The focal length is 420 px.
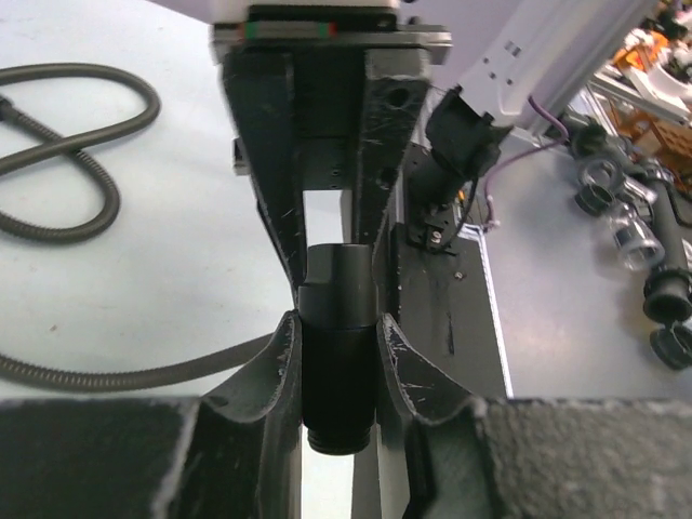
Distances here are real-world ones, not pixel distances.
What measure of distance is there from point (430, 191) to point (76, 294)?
0.398m

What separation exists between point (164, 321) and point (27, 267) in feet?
0.371

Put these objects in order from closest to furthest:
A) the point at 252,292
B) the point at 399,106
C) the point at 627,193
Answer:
the point at 399,106 → the point at 252,292 → the point at 627,193

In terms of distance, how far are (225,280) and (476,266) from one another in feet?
0.997

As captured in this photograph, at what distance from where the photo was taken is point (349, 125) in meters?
0.152

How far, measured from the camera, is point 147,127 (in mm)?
468

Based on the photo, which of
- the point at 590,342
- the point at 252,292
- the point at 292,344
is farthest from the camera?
the point at 590,342

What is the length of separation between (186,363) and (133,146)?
0.253 metres

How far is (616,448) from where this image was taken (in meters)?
0.036

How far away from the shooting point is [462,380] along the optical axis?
41.5 cm

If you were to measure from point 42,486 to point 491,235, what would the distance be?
591mm

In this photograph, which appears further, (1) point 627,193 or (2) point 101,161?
(1) point 627,193

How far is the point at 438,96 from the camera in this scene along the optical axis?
759 millimetres

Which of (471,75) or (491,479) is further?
(471,75)

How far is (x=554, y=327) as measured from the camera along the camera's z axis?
0.515 metres

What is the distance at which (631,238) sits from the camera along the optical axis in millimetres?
636

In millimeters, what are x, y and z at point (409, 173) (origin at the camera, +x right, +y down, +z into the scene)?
(81, -122, 576)

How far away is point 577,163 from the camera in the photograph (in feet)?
2.631

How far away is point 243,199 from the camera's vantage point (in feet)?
1.499

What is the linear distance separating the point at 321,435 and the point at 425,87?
0.358 ft

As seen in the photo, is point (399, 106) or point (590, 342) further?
point (590, 342)

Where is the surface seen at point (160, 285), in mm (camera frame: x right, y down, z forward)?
(-163, 20, 363)

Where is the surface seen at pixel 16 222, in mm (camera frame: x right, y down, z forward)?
(-263, -32, 330)
